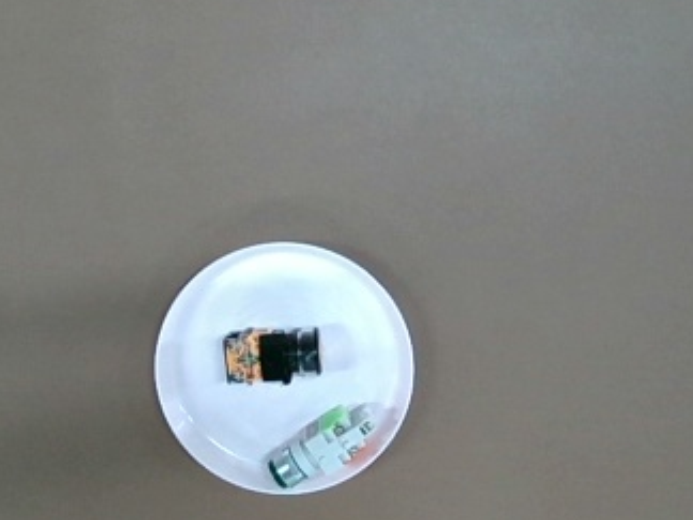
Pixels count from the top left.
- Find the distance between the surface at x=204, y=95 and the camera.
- Approximately 58.1 cm
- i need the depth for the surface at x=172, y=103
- Approximately 58.2 cm
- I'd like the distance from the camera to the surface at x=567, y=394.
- Approximately 61.3 cm
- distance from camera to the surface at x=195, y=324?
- Approximately 59.8 cm
